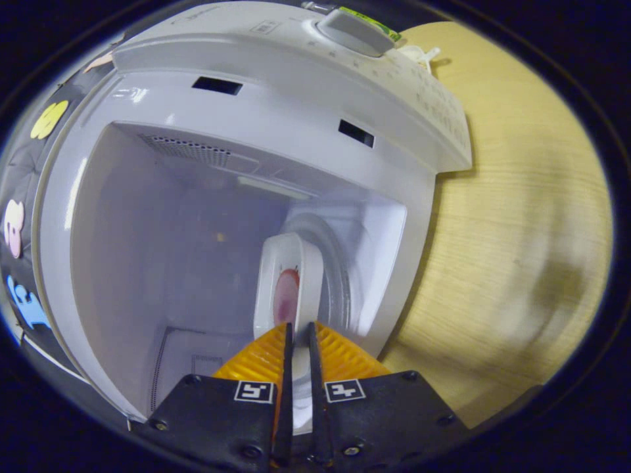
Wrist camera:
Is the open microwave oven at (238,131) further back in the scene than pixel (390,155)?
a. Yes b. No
b
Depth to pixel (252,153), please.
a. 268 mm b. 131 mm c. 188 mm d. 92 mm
d
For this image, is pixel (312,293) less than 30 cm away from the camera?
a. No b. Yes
b
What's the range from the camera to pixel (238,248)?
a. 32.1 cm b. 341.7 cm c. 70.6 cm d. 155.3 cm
a
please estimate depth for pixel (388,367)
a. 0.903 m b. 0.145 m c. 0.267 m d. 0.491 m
b
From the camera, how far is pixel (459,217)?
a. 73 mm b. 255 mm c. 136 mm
c
